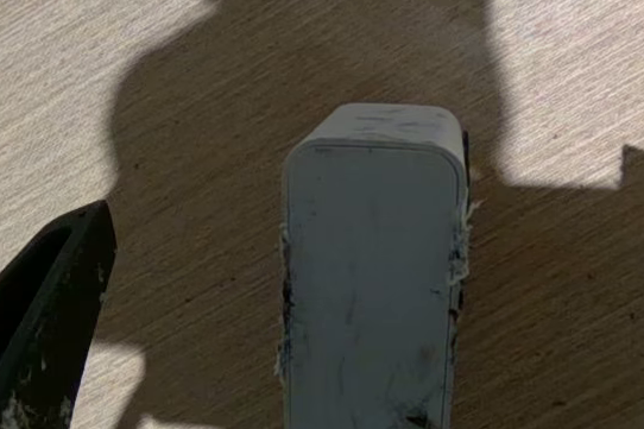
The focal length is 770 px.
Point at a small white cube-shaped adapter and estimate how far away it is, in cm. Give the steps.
Position in the image: (374, 174)
Edges: (285, 281), (460, 287)
Size in pixels = √((460 − 285)² + (287 − 281)²) = 175 px
Real size ≈ 2.7 cm
Distance = focal length × real size / size in pixels = 770 × 2.7 / 175 = 11.9 cm
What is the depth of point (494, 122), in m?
0.168
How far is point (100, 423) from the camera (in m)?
0.176
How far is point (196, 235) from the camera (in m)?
0.175
